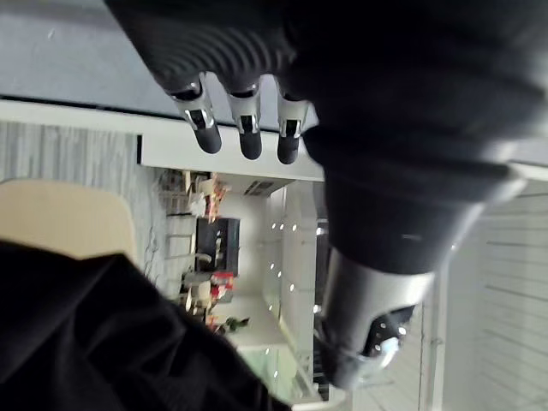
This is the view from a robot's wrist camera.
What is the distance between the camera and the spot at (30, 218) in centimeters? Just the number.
36.1
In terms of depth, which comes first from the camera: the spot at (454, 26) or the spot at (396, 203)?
spot at (454, 26)
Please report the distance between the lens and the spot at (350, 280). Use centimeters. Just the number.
8.0
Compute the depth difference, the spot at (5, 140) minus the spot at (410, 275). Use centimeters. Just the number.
93.0
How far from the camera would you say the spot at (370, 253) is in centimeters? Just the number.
7.3
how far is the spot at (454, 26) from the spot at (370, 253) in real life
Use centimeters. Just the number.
5.3
